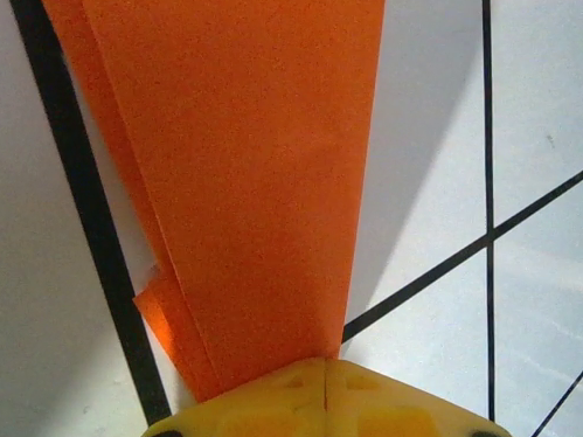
Can you confirm the jaws are lined up with the orange paper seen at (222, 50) to within 30 mm? Return a boolean. -> False
